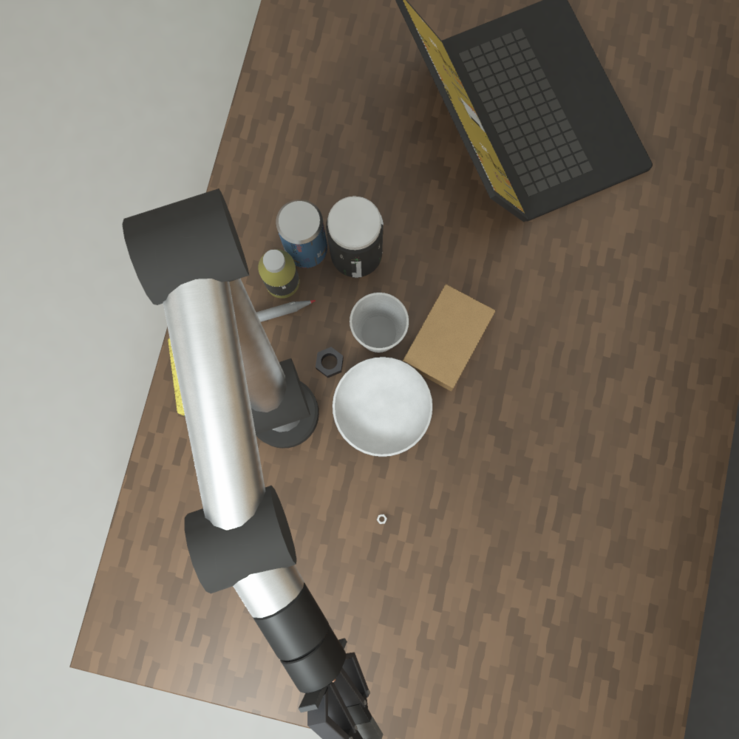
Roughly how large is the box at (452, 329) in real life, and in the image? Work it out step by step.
Actual size ≈ 13.7 cm
Edge pixels: (426, 377), (470, 297)
Apparent size = sqrt((470 - 426)^2 + (377 - 297)^2) = 91 px
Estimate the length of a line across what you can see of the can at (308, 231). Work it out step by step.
Actual size ≈ 6.3 cm
Edge pixels: (281, 240), (324, 226)
Apparent size = sqrt((324 - 281)^2 + (240 - 226)^2) = 45 px
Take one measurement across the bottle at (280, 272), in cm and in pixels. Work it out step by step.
Actual size ≈ 5.1 cm
Edge pixels: (263, 281), (295, 265)
Apparent size = sqrt((295 - 263)^2 + (281 - 265)^2) = 36 px
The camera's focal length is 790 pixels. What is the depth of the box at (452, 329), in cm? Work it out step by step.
Distance = focal length * actual size / apparent size = 790 * 13.7 / 91 = 118.9 cm
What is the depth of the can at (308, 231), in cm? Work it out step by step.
Distance = focal length * actual size / apparent size = 790 * 6.3 / 45 = 110.6 cm
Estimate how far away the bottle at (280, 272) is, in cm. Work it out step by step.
Distance = focal length * actual size / apparent size = 790 * 5.1 / 36 = 111.9 cm
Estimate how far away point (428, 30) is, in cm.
117.7
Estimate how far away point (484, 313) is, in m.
1.17
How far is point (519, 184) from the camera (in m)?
1.23
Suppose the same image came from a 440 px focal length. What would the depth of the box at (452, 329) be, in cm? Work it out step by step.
Distance = focal length * actual size / apparent size = 440 * 13.7 / 91 = 66.2 cm
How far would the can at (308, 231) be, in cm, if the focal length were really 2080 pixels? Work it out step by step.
Distance = focal length * actual size / apparent size = 2080 * 6.3 / 45 = 291.2 cm
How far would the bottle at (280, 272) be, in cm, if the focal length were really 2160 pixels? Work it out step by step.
Distance = focal length * actual size / apparent size = 2160 * 5.1 / 36 = 306.0 cm
